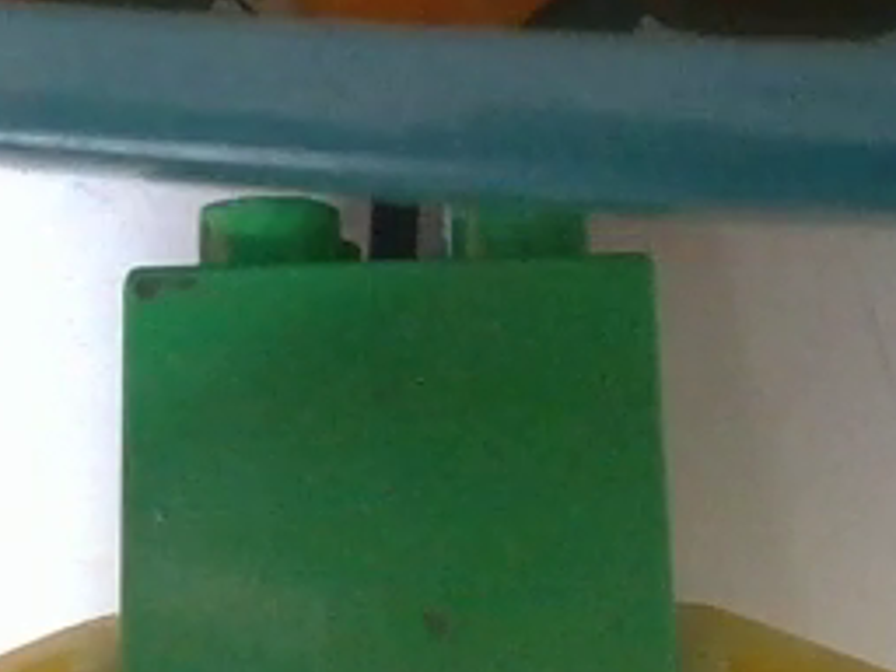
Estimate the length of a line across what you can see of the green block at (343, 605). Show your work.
True size ≈ 3.0 cm
Edge pixels: (124, 605), (673, 605)
Size in the image = 673 - 124 = 549 px
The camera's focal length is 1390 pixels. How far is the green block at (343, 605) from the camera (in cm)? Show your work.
Depth = focal length × true size / size in the image = 1390 × 3.0 / 549 = 7.6 cm
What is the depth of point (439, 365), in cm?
7.7
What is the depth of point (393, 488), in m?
0.076
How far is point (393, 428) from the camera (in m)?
0.076
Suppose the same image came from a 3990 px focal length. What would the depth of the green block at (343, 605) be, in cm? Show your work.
Depth = focal length × true size / size in the image = 3990 × 3.0 / 549 = 21.8 cm
